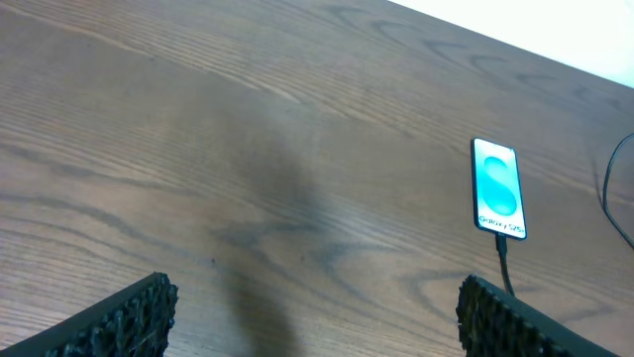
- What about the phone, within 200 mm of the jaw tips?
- No.
